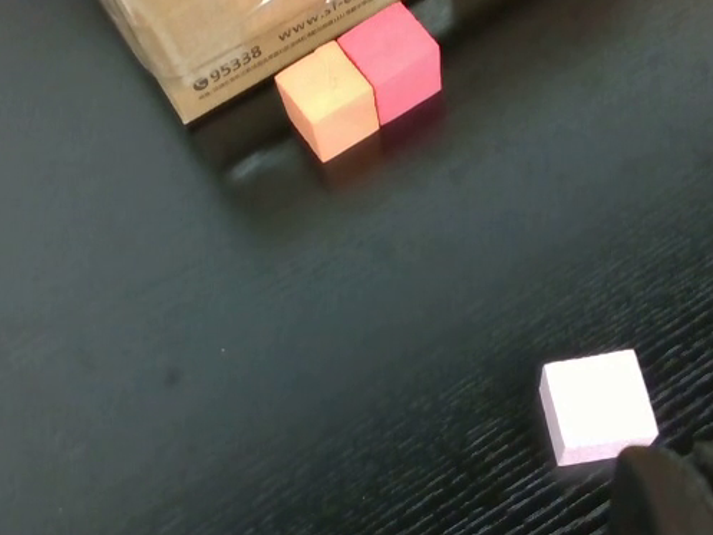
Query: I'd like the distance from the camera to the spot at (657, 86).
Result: 44.3 centimeters.
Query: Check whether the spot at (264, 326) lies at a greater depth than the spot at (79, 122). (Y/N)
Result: N.
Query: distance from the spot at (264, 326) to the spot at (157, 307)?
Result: 5.6 centimeters.
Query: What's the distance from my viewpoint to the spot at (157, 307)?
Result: 42.5 centimeters.
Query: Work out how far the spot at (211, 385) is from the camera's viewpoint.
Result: 40.2 centimeters.
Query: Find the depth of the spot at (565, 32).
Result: 46.6 centimeters.
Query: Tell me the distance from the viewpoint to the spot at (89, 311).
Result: 42.9 centimeters.
